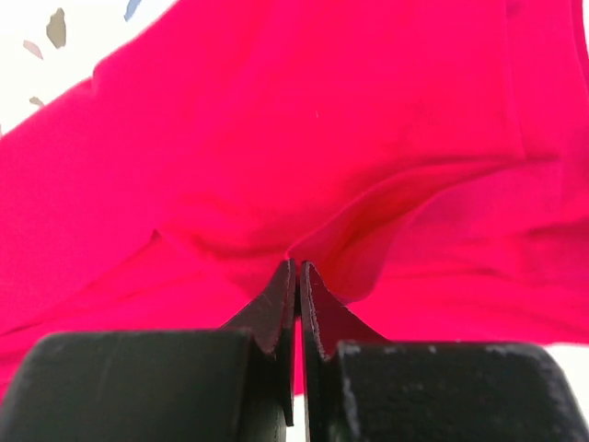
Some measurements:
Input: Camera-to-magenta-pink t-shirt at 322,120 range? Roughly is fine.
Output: 0.19 m
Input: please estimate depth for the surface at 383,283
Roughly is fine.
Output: 0.21 m
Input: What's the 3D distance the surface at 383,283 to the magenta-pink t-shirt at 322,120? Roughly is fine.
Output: 0.10 m
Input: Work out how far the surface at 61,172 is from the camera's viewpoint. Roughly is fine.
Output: 0.21 m
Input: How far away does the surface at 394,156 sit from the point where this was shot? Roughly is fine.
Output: 0.19 m
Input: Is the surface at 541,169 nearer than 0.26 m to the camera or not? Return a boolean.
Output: true
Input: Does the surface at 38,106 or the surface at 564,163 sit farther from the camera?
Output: the surface at 38,106
